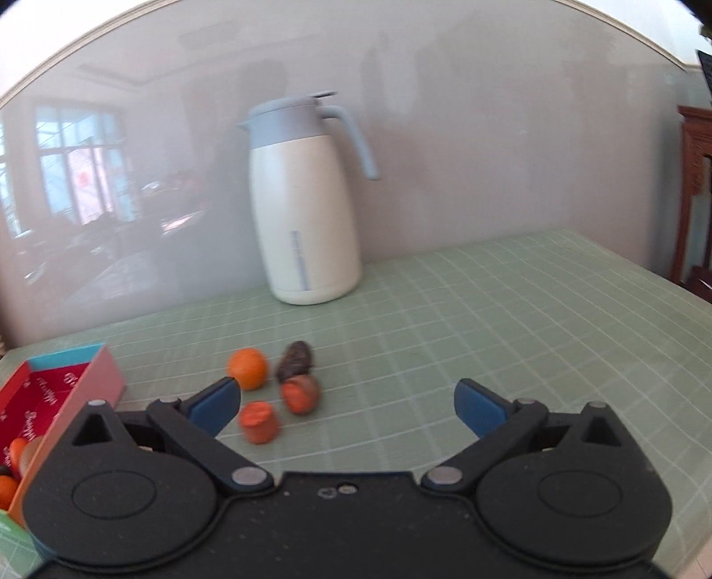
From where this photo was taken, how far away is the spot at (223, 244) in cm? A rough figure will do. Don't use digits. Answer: fifty-one centimetres
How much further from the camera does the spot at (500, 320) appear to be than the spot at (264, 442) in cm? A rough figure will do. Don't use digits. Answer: ten centimetres
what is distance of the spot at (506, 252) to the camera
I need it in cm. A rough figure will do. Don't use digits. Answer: fifty centimetres
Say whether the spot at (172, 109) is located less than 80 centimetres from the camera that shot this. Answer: yes
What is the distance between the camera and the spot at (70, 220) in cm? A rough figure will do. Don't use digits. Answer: forty-three centimetres
